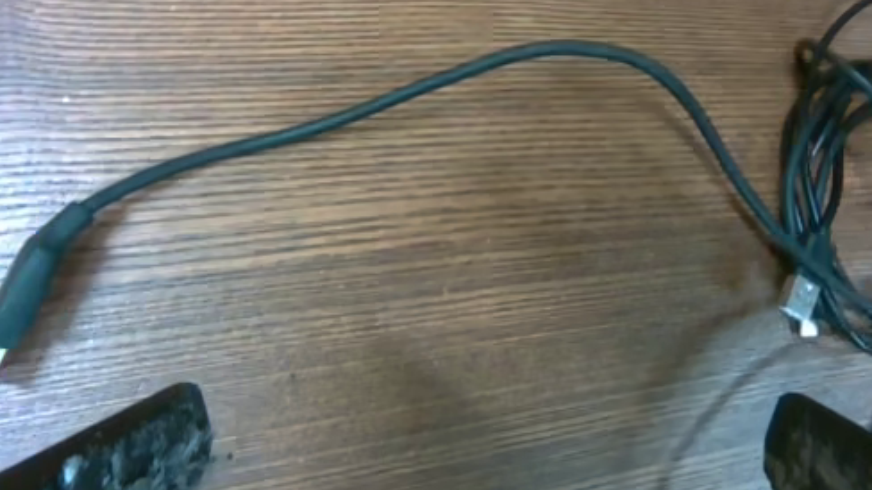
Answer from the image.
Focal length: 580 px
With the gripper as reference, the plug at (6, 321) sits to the left.
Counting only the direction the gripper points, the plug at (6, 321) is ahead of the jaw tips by 4.3 cm.
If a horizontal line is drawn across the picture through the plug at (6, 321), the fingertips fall below it.
